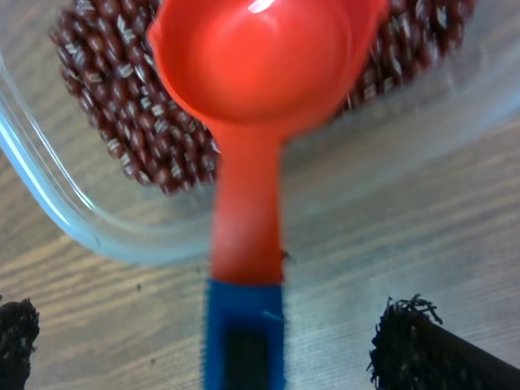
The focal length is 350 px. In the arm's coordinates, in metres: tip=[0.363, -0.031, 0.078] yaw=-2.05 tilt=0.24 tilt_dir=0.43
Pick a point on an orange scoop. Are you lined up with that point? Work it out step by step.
Orange scoop: at (260, 60)
Going straight down, the gripper lands at: (210, 322)
Offset right in the image ≈ 0.007 m
Offset up in the image ≈ 0.070 m
Image right, in the arm's axes = (cos(yaw), sin(yaw)) = (cos(-2.05), sin(-2.05)) = (-0.461, -0.887)
Image up, in the arm's axes = (-sin(yaw), cos(yaw)) = (0.887, -0.461)
Move = offset right · image right + offset up · image up = 0.007 · (-0.461, -0.887) + 0.070 · (0.887, -0.461) = (0.059, -0.038) m
Goal = tip + move = (0.363, -0.031) + (0.059, -0.038) = (0.422, -0.069) m
Length of the move = √(0.059² + (-0.038)²) = 0.070 m
Lined up (within 0.02 m)? 0.070 ≥ 0.02, so no
